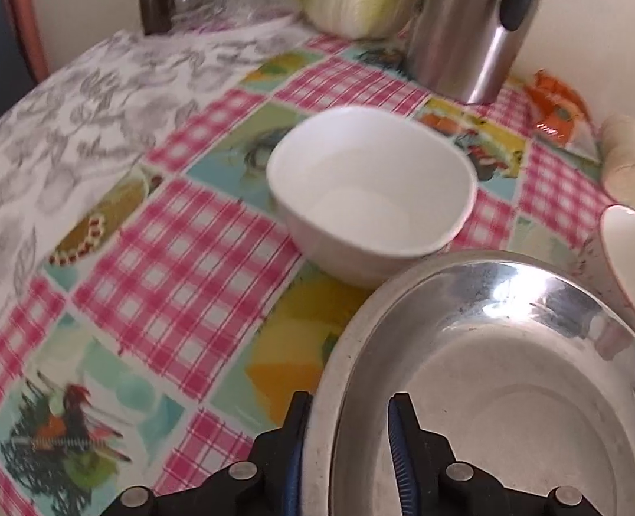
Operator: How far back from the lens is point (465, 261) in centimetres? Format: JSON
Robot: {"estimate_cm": 14.6}
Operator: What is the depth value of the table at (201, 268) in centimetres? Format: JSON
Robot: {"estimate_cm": 22.3}
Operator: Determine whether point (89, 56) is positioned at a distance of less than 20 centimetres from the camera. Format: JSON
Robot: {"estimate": false}
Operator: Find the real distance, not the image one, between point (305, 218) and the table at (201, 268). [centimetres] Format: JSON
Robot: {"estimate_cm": 9.0}
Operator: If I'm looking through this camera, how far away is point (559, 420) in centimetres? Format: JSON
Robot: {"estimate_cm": 13.3}
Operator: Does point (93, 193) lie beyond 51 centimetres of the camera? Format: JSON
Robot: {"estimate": false}
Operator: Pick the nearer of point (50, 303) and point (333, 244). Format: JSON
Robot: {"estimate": "point (333, 244)"}
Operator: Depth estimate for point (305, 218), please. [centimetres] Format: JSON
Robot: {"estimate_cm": 17.0}
